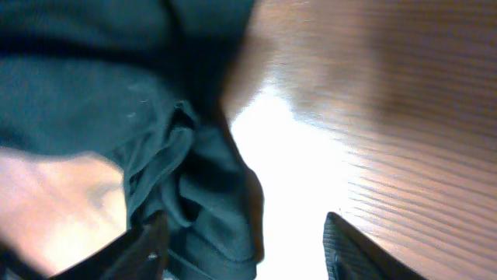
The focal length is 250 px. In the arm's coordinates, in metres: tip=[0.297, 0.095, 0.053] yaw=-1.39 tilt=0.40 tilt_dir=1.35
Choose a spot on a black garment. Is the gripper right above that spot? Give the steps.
Black garment: at (112, 64)
Spot straight below the gripper: (286, 169)
Error right in the image ≈ -0.115 m
Error up in the image ≈ 0.062 m
Image right, in the arm's axes = (cos(yaw), sin(yaw)) = (cos(-1.39), sin(-1.39)) = (0.180, -0.984)
Image up, in the arm's axes = (-sin(yaw), cos(yaw)) = (0.984, 0.180)
Move = error right * image right + error up * image up = -0.115 * (0.180, -0.984) + 0.062 * (0.984, 0.180) = (0.040, 0.124) m
New position = tip + move = (0.297, 0.095) + (0.040, 0.124) = (0.337, 0.219) m
Distance to move = sqrt(0.040^2 + 0.124^2) = 0.130 m
Lined up (within 0.02 m)? 0.130 >= 0.02, so no
